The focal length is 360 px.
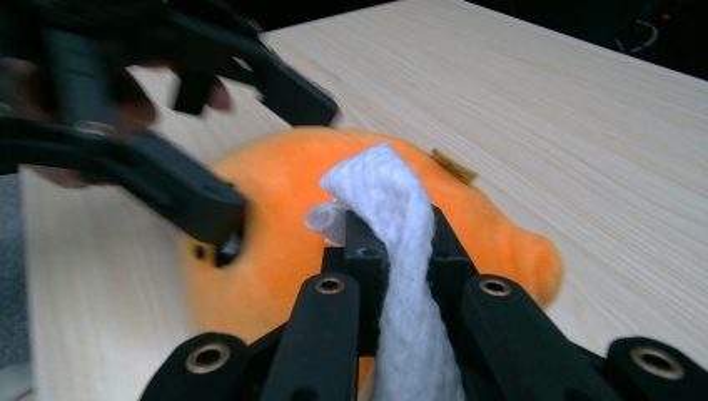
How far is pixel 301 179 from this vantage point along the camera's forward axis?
11.3 centimetres

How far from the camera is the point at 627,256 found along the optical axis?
0.721 ft

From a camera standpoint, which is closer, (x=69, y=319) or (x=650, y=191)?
(x=69, y=319)

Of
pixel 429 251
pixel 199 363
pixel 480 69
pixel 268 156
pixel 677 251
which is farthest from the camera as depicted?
pixel 480 69

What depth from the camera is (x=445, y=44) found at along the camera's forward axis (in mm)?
455

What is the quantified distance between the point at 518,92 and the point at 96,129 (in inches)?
14.43

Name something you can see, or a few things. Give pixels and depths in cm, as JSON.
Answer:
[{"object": "white wipe", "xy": [401, 243], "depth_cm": 8.0}]

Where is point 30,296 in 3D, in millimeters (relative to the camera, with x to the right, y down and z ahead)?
(-183, 55, 205)

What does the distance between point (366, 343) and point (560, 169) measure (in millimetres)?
263

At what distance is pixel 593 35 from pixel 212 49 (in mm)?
1634

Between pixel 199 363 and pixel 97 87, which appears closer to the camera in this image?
pixel 199 363

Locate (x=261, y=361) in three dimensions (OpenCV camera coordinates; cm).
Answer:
(-1.5, 2.7, 6.0)

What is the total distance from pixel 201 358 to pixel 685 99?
18.61 inches

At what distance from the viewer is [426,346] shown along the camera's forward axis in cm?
6.8

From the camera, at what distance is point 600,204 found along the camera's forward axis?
0.825 feet

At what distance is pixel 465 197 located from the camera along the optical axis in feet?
0.360

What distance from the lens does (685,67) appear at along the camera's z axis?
142.3 centimetres

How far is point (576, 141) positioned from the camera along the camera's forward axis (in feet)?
0.999
